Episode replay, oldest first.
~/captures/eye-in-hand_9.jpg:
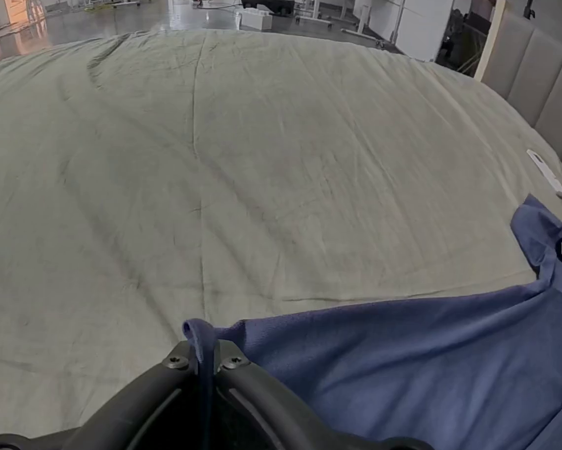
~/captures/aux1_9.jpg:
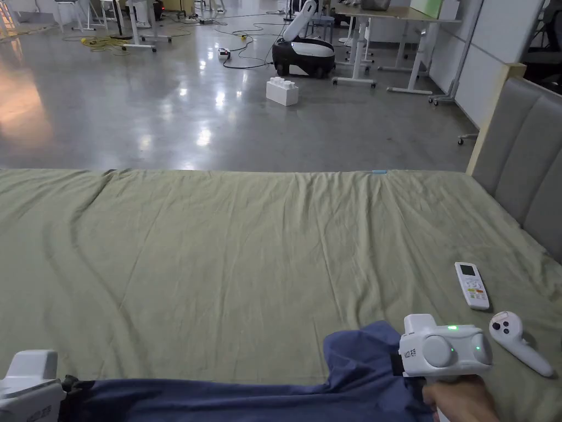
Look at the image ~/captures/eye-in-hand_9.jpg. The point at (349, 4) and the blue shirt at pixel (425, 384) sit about 551 centimetres from each other.
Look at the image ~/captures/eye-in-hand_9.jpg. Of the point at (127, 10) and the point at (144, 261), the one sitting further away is the point at (127, 10).
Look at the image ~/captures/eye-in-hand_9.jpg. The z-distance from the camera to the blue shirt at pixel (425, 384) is 17 centimetres.
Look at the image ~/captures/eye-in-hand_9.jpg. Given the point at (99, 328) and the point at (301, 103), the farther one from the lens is the point at (301, 103).
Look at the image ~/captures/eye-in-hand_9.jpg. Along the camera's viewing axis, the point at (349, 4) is 389 centimetres out.
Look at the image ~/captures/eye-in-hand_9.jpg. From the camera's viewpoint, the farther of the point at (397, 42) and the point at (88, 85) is the point at (397, 42).
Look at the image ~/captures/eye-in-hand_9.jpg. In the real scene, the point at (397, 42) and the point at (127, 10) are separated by 393 centimetres, point to point.
